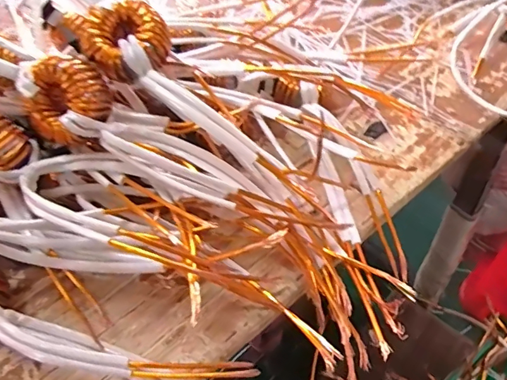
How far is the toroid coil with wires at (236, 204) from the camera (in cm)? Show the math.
Edge pixels: (21, 178), (387, 311)
Physical span ~ 35.7 cm
Span in pixels = sqrt((387 - 21)**2 + (311 - 178)**2) = 389 px
Focal length ~ 460 px
Depth = focal length * physical span / span in pixels = 460 * 35.7 / 389 = 42.2 cm
